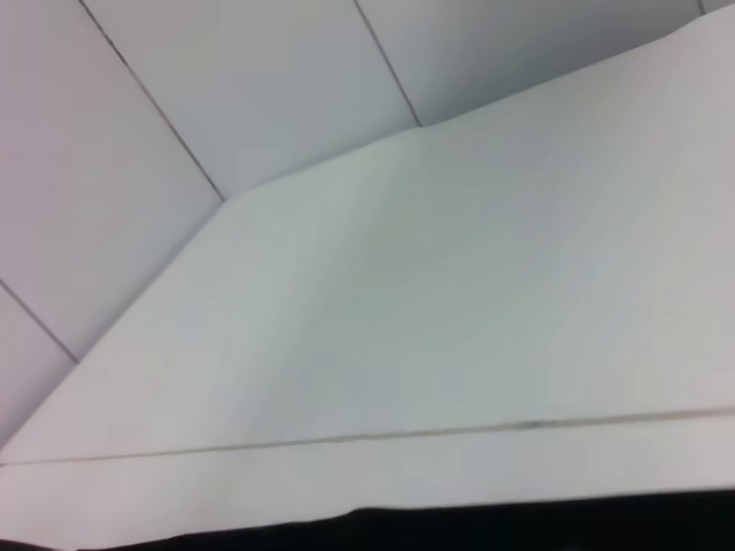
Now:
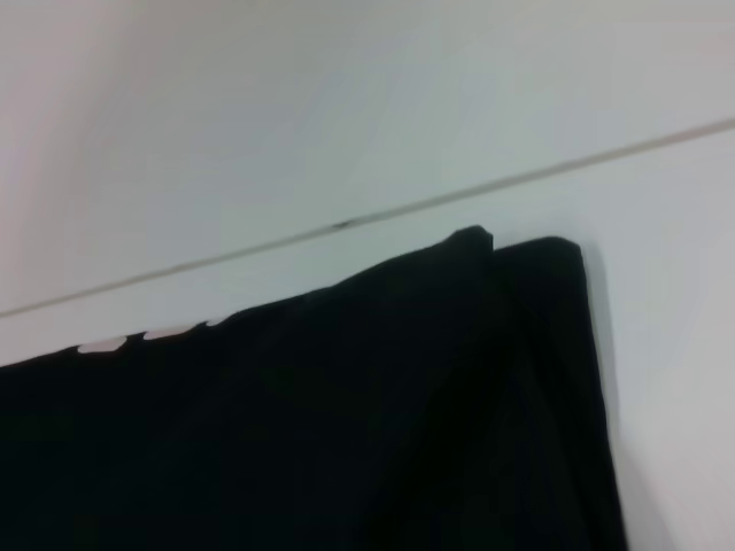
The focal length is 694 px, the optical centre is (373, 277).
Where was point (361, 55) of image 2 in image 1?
[562, 270]
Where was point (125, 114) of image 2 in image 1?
[356, 290]
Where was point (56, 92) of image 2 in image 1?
[302, 262]
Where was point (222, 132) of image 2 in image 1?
[434, 319]
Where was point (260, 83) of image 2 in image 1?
[471, 281]
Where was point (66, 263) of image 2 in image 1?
[294, 411]
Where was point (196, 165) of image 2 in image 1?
[410, 345]
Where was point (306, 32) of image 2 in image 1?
[515, 242]
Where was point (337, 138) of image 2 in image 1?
[534, 341]
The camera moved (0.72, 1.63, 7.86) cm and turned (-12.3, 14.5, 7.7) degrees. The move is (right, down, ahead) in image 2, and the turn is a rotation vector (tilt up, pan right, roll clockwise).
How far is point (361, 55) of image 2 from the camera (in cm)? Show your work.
Same point in image 1: (562, 270)
Lens distortion: small
Without the rotation = (562, 270) rotated by (12.3, -14.5, -7.7) degrees = (372, 107)
Parallax in y = 107 - 55 = 52 px
Pixels from centre = 107 - 277 = -170 px
Depth = (focal length * move down - pixels from centre * move ahead) / parallax = (694 * 1.63 - (-170) * 7.86) / 52 = (1131.22 - (-1336.2)) / 52 = 2467.42 / 52 = 47.5 cm
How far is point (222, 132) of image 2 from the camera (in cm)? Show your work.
Same point in image 1: (434, 319)
Lens distortion: small
Without the rotation = (434, 319) rotated by (12.3, -14.5, -7.7) degrees = (252, 172)
Parallax in y = 172 - 132 = 40 px
Pixels from centre = 172 - 277 = -105 px
Depth = (focal length * move down - pixels from centre * move ahead) / parallax = (694 * 1.63 - (-105) * 7.86) / 40 = (1131.22 - (-825.3)) / 40 = 1956.52 / 40 = 48.9 cm
